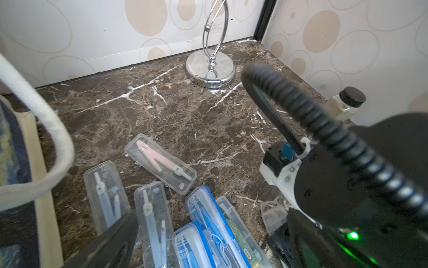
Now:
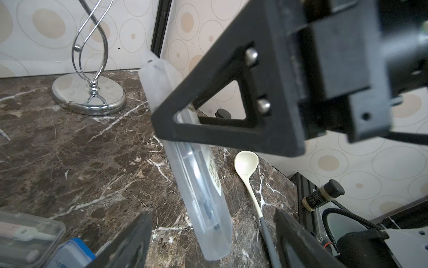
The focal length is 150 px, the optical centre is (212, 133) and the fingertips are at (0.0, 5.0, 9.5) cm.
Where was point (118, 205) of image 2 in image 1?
[227, 169]
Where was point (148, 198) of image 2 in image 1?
[250, 171]
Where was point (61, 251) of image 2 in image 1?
[198, 191]
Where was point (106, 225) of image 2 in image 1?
[220, 182]
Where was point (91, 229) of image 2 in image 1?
[210, 181]
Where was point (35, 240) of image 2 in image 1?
[182, 177]
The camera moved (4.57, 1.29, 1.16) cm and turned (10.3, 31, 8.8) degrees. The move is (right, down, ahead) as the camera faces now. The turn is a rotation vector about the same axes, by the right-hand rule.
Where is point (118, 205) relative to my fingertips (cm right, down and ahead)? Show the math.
Match in image 1: (227, 169)
Lens distortion: small
Without the rotation = (227, 169) rotated by (-10.3, -31, -8.8) degrees = (148, 208)
Parallax in x = 148 − 118 = 30 px
Pixels from centre = 148 − 212 = -64 px
Depth = (focal length × move right − pixels from centre × move ahead) / parallax = (150 × 4.57 − (-64) × 1.16) / 30 = (685.5 − (-74.24)) / 30 = 759.74 / 30 = 25.3 cm
Right of the camera ≈ -15.9 cm
Down from the camera ≈ 11.3 cm
From the fingertips = (right, down, depth) − fingertips = (-15.9, 11.3, 25.3) − (0.0, 5.0, 9.5) = (-15.9, 6.3, 15.8) cm
Between the fingers? no
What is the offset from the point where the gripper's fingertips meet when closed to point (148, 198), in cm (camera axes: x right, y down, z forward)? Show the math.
Match in image 1: (250, 171)
Lens distortion: small
Without the rotation = (250, 171) rotated by (-10.3, -31, -8.8) degrees = (175, 202)
Parallax in x = 175 − 148 = 27 px
Pixels from centre = 175 − 212 = -37 px
Depth = (focal length × move right − pixels from centre × move ahead) / parallax = (150 × 4.57 − (-37) × 1.16) / 27 = (685.5 − (-42.92)) / 27 = 728.42 / 27 = 27.0 cm
Right of the camera ≈ -11.5 cm
Down from the camera ≈ 11.0 cm
From the fingertips = (right, down, depth) − fingertips = (-11.5, 11.0, 27.0) − (0.0, 5.0, 9.5) = (-11.5, 6.0, 17.5) cm
Between the fingers? no
